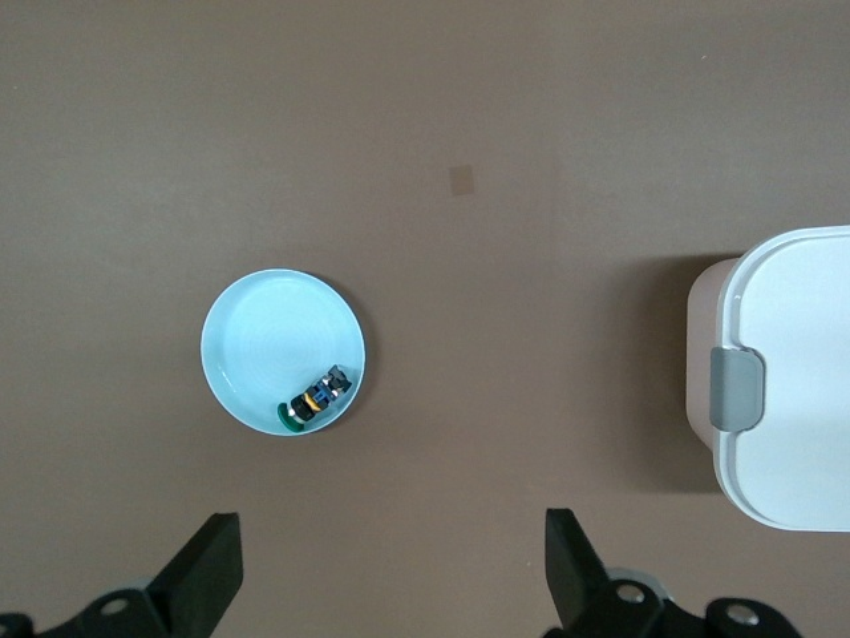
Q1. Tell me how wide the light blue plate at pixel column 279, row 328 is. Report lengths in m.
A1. 0.185

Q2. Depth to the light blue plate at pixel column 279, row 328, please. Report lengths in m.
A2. 0.577

